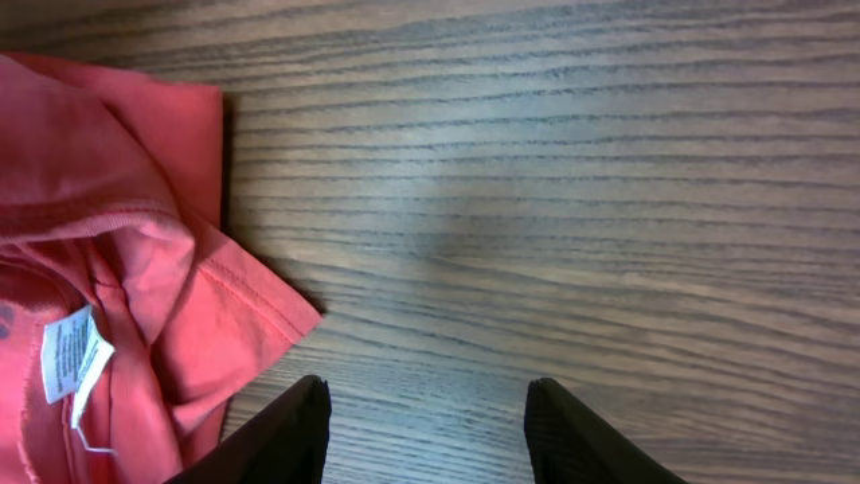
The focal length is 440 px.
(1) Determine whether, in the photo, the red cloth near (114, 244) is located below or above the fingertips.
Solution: above
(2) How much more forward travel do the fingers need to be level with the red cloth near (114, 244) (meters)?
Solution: 0.093
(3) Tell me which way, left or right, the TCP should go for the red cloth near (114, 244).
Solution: left
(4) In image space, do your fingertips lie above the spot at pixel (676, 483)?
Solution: yes
